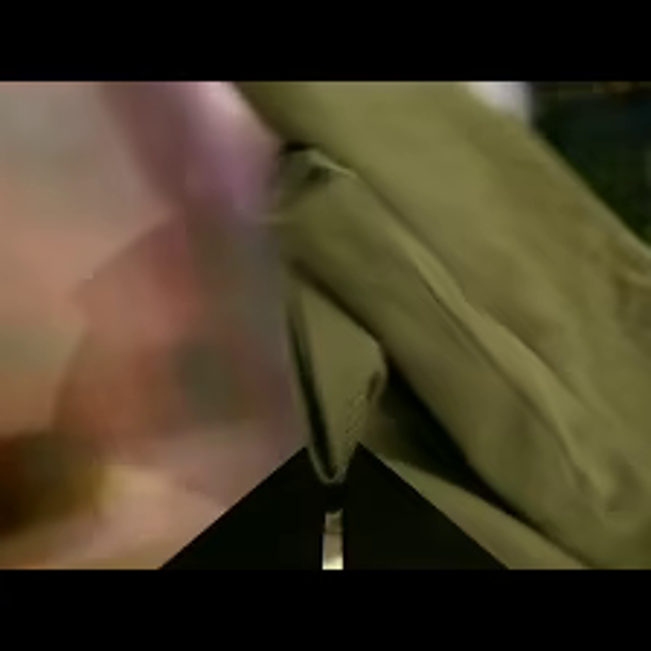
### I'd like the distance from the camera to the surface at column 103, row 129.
20 cm

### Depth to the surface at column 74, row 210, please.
19 cm

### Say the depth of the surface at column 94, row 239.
20 cm

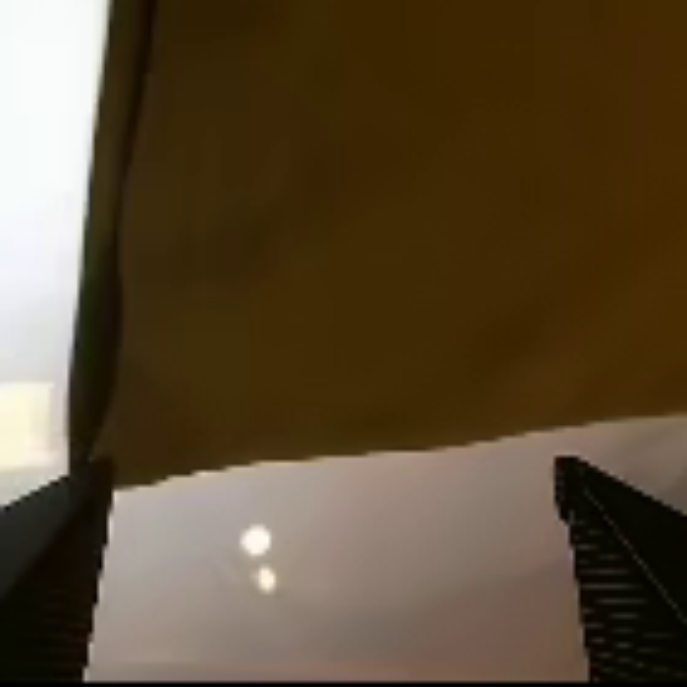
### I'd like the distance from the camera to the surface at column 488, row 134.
26 cm

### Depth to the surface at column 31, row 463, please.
23 cm

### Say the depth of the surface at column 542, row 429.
30 cm

